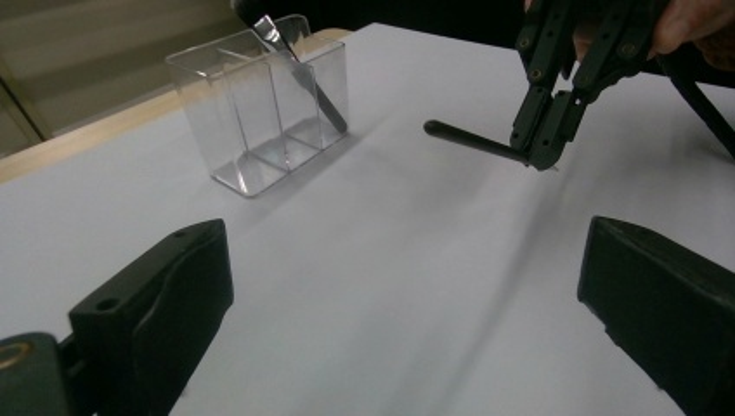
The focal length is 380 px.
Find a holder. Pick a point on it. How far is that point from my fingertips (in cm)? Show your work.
Where the fingertips would meet: pixel (400, 233), depth ≈ 11.4 cm
Holder: pixel (264, 97), depth ≈ 26.7 cm
Forward = object depth - fingertip depth = 26.7 - 11.4 = 15.3 cm
Right of the fingertips ≈ -8.3 cm
Down from the fingertips ≈ -8.6 cm
Distance = √(forward² + right² + down²) = √(15.3² + (-8.3)² + (-8.6)²) = 19.4 cm
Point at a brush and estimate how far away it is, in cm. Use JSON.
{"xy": [264, 30], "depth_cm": 30.2}
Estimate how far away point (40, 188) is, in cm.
31.2
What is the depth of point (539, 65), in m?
0.207
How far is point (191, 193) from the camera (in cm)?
30.4
